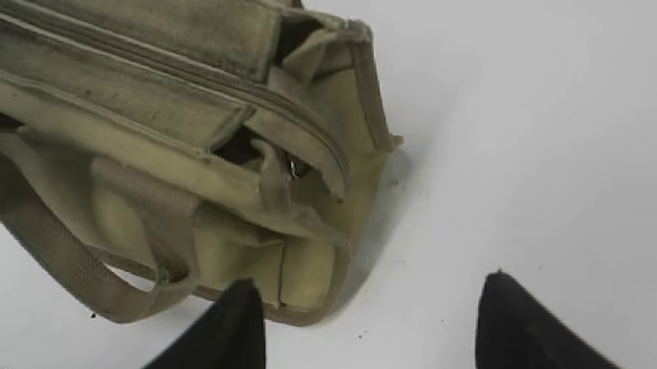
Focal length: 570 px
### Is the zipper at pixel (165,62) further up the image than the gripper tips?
Yes.

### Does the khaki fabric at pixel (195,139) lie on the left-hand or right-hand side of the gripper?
Left.

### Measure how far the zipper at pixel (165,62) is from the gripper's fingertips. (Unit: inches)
Approx. 7.4 inches.

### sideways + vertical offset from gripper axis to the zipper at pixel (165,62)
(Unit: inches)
Left by 3.5 inches, up by 1.0 inches.

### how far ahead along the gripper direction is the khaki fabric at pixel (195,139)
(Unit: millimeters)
Approx. 132 millimeters.

